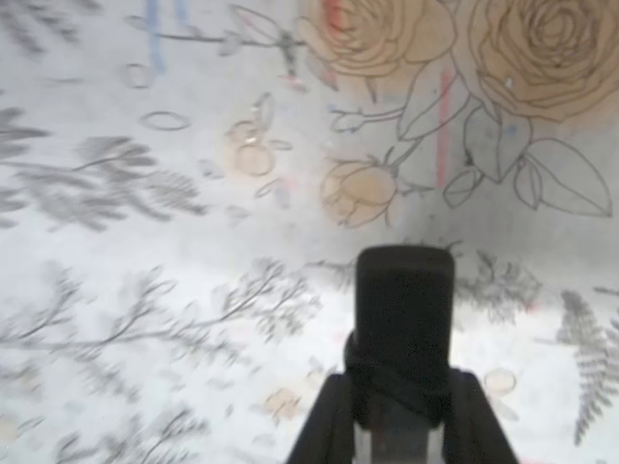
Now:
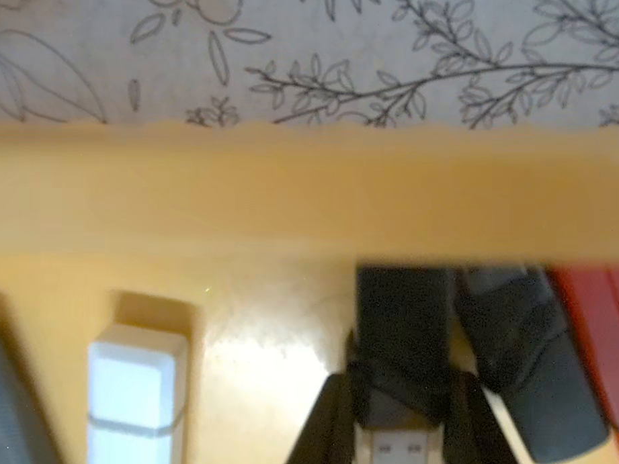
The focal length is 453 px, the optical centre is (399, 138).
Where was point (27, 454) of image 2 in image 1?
out of view
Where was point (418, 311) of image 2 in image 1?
moved
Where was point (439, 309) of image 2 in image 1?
moved
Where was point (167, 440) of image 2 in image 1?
out of view
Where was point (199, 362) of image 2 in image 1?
out of view
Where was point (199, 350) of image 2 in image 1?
out of view
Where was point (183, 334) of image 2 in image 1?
out of view
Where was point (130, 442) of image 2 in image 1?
out of view
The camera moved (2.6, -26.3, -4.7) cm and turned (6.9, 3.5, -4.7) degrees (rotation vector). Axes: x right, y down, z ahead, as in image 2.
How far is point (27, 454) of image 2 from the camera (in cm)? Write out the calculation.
In image 1: out of view, so can't triangulate
Depth ≈ 10.0 cm
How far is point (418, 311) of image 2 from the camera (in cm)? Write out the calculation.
In image 1: it moved, so can't triangulate
Depth ≈ 8.3 cm
